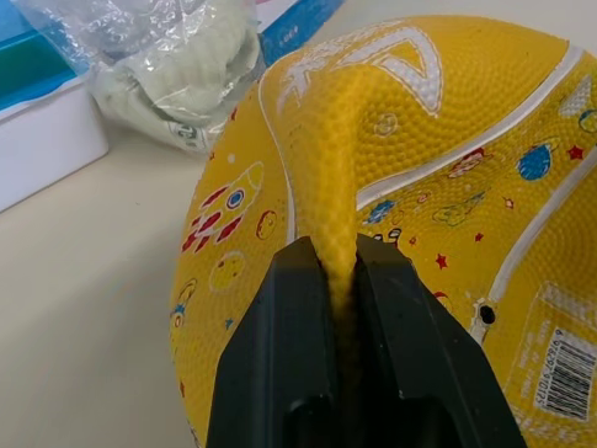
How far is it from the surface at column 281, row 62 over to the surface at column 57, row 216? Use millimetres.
237 millimetres.

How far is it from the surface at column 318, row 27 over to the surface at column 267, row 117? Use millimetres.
370 millimetres.

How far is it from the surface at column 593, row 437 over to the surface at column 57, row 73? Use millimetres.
324 millimetres.

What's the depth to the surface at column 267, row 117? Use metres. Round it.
0.12 metres.

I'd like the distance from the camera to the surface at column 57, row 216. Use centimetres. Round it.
30 centimetres.

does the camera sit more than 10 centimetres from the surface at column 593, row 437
Yes.

